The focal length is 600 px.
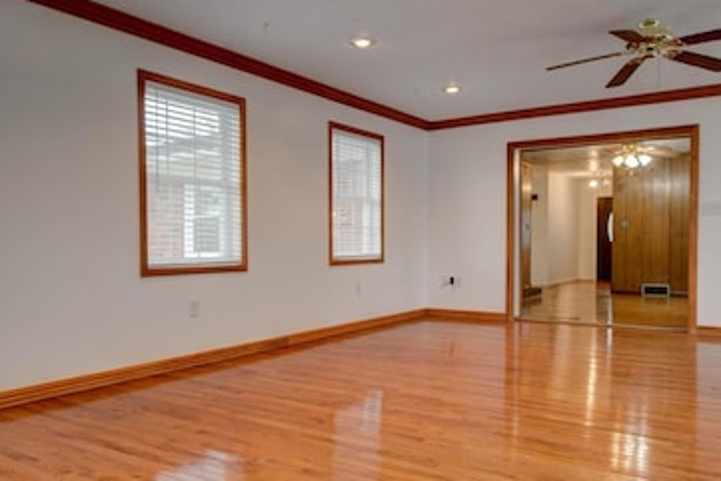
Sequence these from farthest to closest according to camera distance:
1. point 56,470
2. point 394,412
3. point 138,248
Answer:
point 138,248 → point 394,412 → point 56,470

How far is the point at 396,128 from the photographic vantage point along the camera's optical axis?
23.3 feet

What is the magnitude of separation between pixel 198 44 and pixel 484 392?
3304 millimetres

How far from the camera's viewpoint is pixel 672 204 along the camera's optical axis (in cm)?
973

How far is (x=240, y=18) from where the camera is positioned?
4.19m

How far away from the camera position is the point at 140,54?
14.0ft

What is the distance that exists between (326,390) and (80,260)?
1790 millimetres

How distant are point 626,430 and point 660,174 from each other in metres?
8.03

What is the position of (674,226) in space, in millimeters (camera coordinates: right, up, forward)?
(5101, 221, 9696)

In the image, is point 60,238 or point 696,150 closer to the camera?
point 60,238

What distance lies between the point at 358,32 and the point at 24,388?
10.7 feet

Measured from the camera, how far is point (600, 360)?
4.76m

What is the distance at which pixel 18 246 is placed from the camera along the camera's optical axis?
11.7 feet

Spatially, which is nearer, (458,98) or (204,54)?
(204,54)

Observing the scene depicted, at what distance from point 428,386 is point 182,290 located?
198 cm

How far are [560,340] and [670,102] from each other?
2.70 meters

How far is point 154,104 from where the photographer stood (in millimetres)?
4406

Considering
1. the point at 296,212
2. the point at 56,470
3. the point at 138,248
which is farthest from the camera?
the point at 296,212

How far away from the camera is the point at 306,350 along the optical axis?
17.3 feet

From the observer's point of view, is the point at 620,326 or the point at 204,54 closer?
the point at 204,54

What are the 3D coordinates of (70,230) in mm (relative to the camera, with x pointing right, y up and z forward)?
(-1835, 61, 3819)

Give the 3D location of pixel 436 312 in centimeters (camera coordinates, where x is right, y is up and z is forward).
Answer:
(97, -92, 760)

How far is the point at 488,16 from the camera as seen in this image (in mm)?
4122
